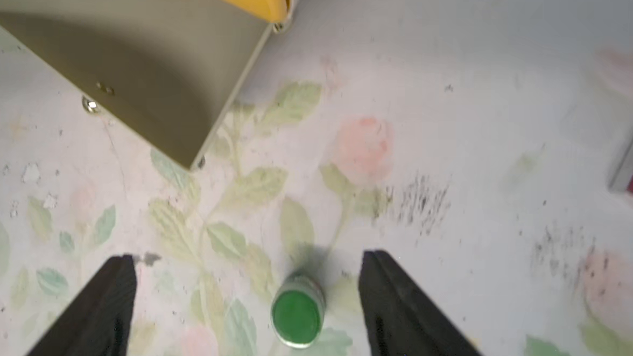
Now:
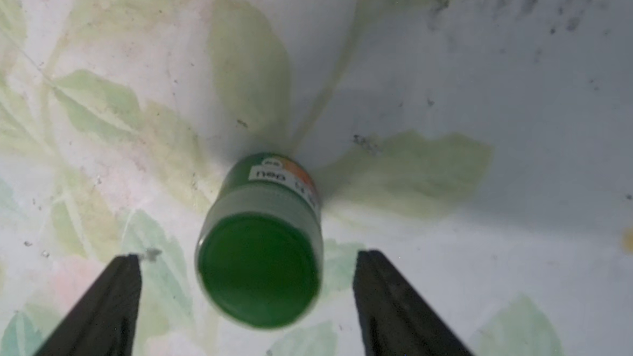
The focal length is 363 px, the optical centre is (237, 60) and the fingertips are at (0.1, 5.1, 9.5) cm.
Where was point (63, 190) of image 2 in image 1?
[200, 283]
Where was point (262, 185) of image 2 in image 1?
[300, 283]
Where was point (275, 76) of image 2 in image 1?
[307, 237]
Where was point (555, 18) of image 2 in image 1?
[420, 228]
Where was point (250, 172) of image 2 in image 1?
[294, 280]
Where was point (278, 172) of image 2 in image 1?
[308, 283]
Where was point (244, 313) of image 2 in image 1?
[290, 337]
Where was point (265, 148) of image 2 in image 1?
[301, 271]
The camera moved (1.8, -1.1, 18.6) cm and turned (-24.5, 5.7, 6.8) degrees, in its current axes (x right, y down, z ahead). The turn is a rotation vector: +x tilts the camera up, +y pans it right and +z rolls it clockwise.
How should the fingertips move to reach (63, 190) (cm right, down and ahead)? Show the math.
Same point in image 1: (200, 283)
Lens distortion: small
Corrected for the turn = (200, 283) rotated by (24.5, -5.7, -6.8) degrees = (185, 111)
Shift in x = 185 - 63 = 122 px
Pixels from centre = 185 - 237 = -52 px
Depth = (focal length * move right - pixels from centre * move ahead) / shift = (363 * 1.8 - (-52) * 18.6) / 122 = (653.4 - (-967.2)) / 122 = 1620.6 / 122 = 13.3 cm
Right of the camera: about -6.4 cm
Down from the camera: about 4.5 cm
Offset = (right, down, depth) - fingertips = (-6.4, 4.5, 13.3) - (0.1, 5.1, 9.5) = (-6.5, -0.6, 3.8) cm
Would the fingertips close on that exact spot? no
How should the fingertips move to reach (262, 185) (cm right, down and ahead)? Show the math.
Same point in image 1: (300, 283)
Lens distortion: small, but non-square pixels can throw off triangulation
Depth: about 10.1 cm
Right of the camera: about 0.7 cm
Down from the camera: about 3.2 cm
Offset = (right, down, depth) - fingertips = (0.7, 3.2, 10.1) - (0.1, 5.1, 9.5) = (0.6, -1.9, 0.6) cm
Would the fingertips close on that exact spot? maybe
